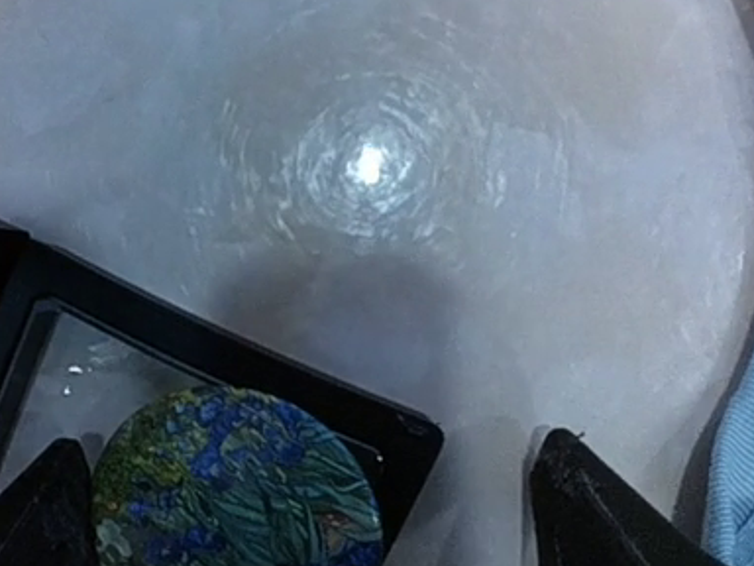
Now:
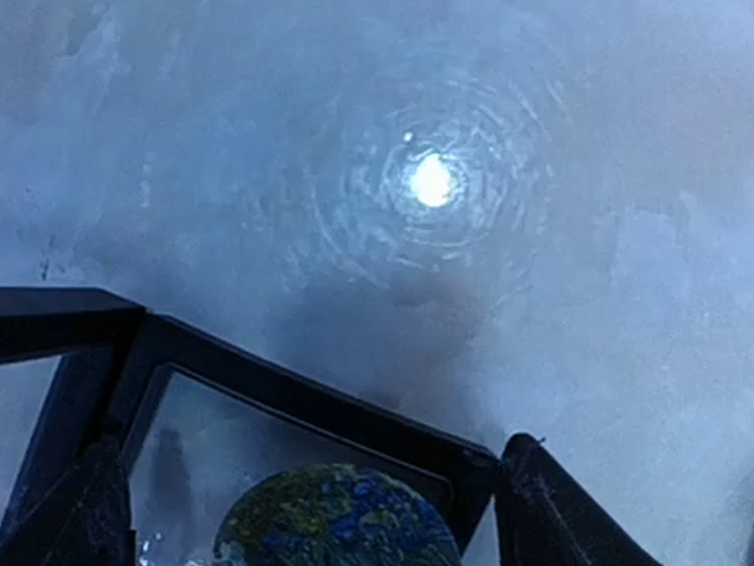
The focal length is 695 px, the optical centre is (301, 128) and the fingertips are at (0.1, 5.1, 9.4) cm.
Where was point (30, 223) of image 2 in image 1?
out of view
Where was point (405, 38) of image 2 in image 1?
out of view
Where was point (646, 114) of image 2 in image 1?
[521, 21]
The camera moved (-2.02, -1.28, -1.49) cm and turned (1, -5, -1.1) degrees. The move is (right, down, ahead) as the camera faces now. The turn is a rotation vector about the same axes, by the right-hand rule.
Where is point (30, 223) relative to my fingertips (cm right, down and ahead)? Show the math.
Same point in image 1: out of view, so can't triangulate
Depth by eye ≈ 13.6 cm
Right of the camera ≈ -5.6 cm
Down from the camera ≈ 2.0 cm
From the fingertips = (right, down, depth) - fingertips = (-5.6, 2.0, 13.6) - (0.1, 5.1, 9.4) = (-5.7, -3.1, 4.2) cm
Between the fingers? no
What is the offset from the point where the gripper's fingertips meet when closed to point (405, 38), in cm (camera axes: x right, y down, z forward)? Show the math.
Same point in image 1: out of view, so can't triangulate
Depth by eye ≈ 13.2 cm
Right of the camera = (x - centre x) · depth / focal length = (405 - 301) · 13.2 / 695 = 2.0 cm
Down from the camera = (y - centre y) · depth / focal length = (38 - 128) · 13.2 / 695 = -1.7 cm
From the fingertips = (right, down, depth) - fingertips = (2.0, -1.7, 13.2) - (0.1, 5.1, 9.4) = (1.9, -6.8, 3.8) cm
Between the fingers? no
